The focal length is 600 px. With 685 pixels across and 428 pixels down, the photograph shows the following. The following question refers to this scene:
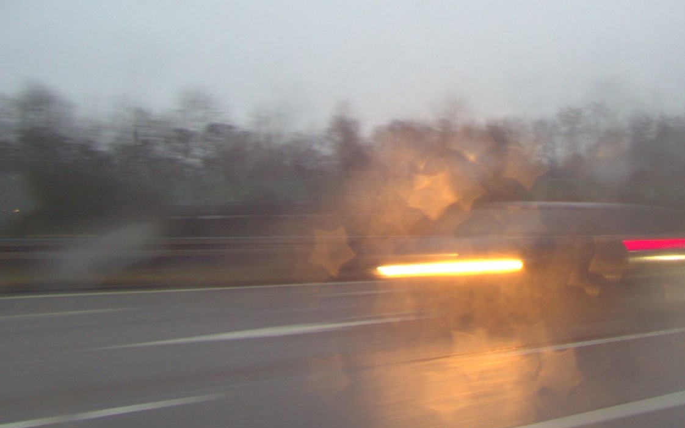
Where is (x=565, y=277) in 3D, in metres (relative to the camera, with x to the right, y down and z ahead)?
(2.87, 0.79, 7.47)

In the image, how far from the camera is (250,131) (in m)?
42.1

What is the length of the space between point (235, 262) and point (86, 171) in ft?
66.2

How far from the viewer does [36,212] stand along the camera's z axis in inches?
1013

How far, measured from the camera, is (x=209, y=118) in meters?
41.7

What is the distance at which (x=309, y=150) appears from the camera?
4145 cm

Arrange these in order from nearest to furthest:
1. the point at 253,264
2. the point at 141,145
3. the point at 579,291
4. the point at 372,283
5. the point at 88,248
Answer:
the point at 579,291 < the point at 372,283 < the point at 88,248 < the point at 253,264 < the point at 141,145

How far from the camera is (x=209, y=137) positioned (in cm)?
4258

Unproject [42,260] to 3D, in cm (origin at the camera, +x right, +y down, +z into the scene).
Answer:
(-464, 69, 1018)

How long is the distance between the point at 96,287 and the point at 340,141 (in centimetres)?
3446

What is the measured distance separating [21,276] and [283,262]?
4034 mm

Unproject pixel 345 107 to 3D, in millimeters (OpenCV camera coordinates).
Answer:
(294, -7071, 41532)

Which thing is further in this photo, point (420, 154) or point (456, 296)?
point (420, 154)

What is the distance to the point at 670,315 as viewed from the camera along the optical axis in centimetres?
707

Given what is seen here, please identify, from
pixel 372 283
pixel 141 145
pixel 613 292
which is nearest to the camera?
pixel 613 292

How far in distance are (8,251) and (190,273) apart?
2.62 meters

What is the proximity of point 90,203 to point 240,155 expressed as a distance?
13.5 m

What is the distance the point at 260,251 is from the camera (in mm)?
11103

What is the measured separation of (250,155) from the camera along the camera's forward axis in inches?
1681

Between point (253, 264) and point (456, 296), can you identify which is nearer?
point (456, 296)

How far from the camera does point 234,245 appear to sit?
35.1 feet

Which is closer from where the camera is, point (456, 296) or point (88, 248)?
point (456, 296)

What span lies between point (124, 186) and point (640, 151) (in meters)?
30.1
